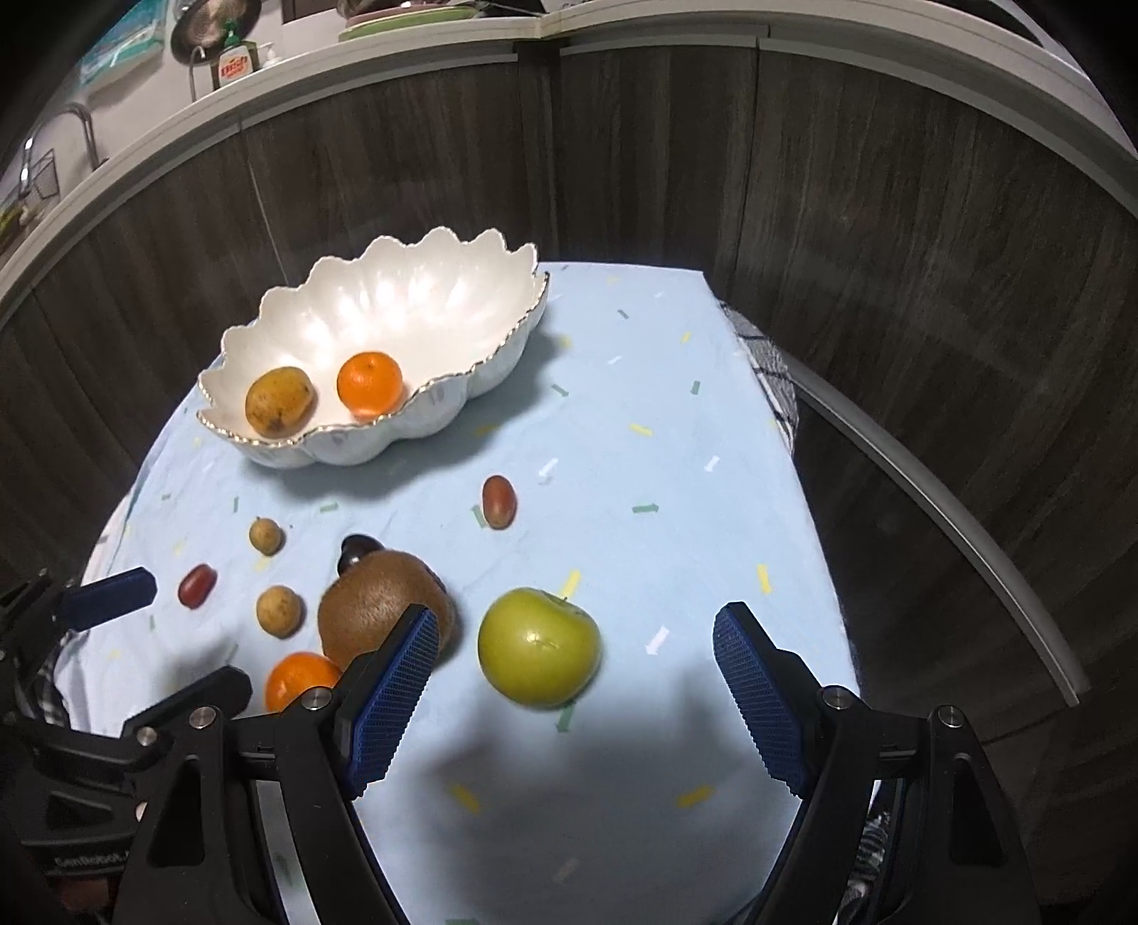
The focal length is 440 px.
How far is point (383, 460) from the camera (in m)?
0.264
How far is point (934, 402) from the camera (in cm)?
26.9
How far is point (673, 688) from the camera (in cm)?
17.1
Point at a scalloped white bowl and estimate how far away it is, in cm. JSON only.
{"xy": [456, 309], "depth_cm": 35.7}
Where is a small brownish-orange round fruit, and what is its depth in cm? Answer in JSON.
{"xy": [369, 383], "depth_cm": 25.6}
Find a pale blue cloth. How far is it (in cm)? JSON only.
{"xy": [649, 810], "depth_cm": 13.8}
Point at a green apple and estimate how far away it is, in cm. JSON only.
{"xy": [539, 647], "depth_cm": 14.7}
